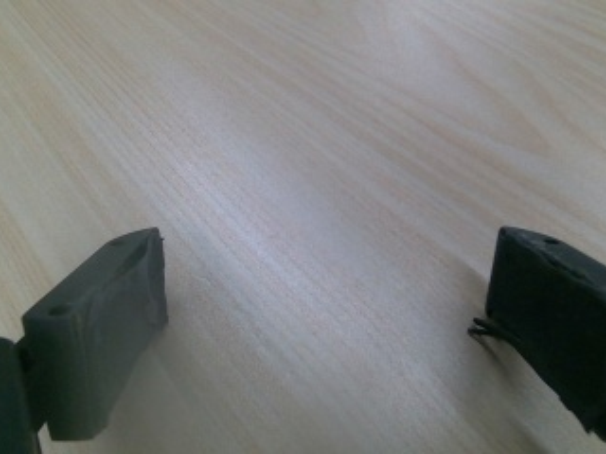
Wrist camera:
the depth at point (125, 244)?
=> Looks like 3.1 inches.
please estimate depth for point (408, 398)
=> It's roughly 3.7 inches from the lens.
What's the depth of point (256, 290) in this frame?
=> The depth is 4.2 inches.
Which is the more faraway one, point (527, 91) or point (345, 241)?
=> Point (527, 91).
Work out how far point (408, 398) is from point (256, 290).
=> Estimated: 1.7 inches.
Report the depth value at point (463, 203).
=> Roughly 4.7 inches from the viewpoint.
